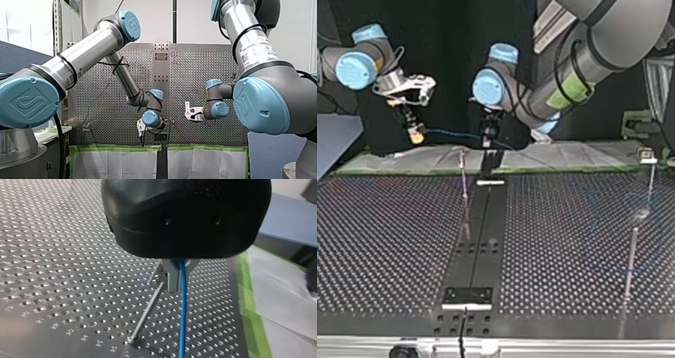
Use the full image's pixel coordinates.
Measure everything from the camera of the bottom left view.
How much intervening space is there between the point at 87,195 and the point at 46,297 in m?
0.396

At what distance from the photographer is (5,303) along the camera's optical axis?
0.287 m

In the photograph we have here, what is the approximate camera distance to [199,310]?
428 mm

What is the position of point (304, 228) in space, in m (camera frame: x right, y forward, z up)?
(0.580, 0.920, 0.190)

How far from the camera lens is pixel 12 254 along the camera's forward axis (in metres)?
0.354

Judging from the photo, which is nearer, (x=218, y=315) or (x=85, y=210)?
(x=218, y=315)

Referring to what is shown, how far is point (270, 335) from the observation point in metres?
0.449

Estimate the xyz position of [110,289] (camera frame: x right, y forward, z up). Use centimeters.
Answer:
(-8.4, 37.7, -2.4)

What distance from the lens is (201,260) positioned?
585 mm

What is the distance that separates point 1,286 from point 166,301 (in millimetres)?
248

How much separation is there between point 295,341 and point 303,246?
39.20 inches

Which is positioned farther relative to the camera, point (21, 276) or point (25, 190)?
point (25, 190)

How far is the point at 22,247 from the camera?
374 mm

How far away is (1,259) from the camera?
33.8 cm

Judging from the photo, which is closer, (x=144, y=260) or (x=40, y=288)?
(x=40, y=288)

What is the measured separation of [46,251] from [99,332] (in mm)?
184

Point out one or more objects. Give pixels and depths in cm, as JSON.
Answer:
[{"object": "post", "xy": [147, 311], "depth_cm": 28.1}]

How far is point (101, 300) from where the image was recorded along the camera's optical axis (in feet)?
1.149
